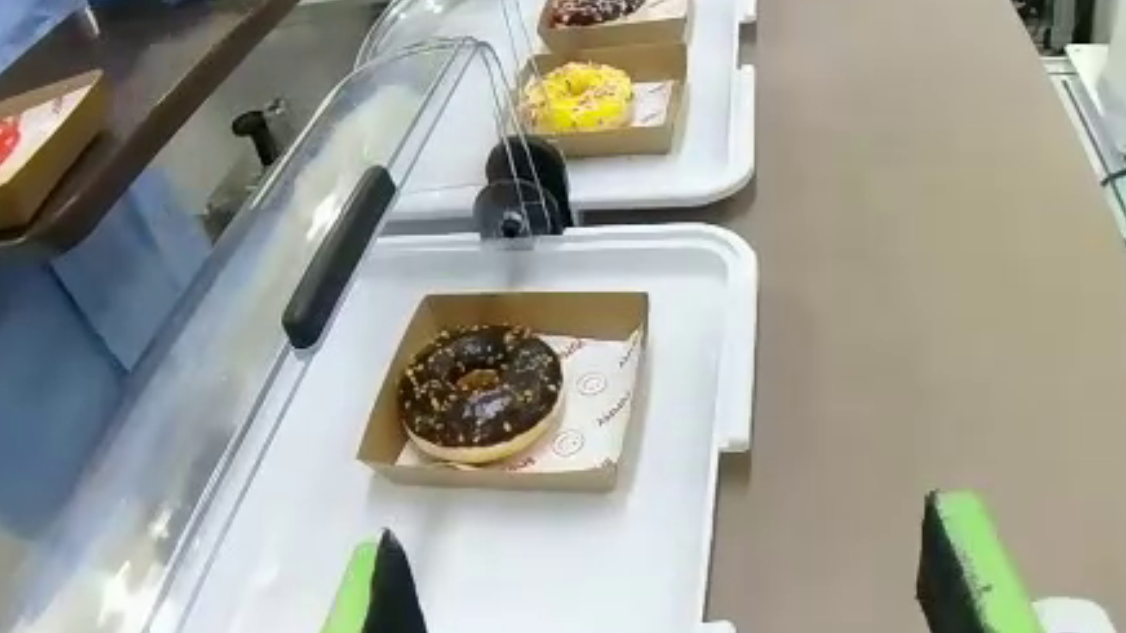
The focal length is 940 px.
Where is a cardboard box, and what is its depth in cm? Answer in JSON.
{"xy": [559, 463], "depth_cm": 48.6}
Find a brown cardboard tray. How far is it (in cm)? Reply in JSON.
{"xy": [662, 19], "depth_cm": 82.4}
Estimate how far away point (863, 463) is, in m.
0.464
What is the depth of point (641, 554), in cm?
43.7
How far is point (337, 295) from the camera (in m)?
0.328
